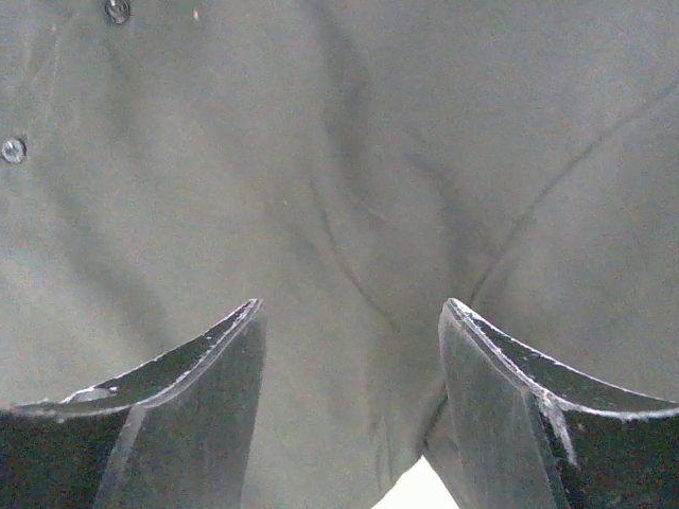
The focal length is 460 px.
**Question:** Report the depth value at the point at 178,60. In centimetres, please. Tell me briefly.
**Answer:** The distance between the lens and the point at 178,60 is 24.0 centimetres.

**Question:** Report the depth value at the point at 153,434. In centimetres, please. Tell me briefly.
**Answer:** The distance between the lens and the point at 153,434 is 6.7 centimetres.

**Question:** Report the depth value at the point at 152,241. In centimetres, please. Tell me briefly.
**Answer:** The distance between the lens and the point at 152,241 is 24.3 centimetres.

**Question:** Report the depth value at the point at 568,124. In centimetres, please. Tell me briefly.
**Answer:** The distance between the lens and the point at 568,124 is 21.4 centimetres.

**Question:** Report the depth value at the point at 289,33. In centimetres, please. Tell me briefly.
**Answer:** The distance between the lens and the point at 289,33 is 23.1 centimetres.

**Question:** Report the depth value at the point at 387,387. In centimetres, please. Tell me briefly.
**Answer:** The distance between the lens and the point at 387,387 is 22.4 centimetres.

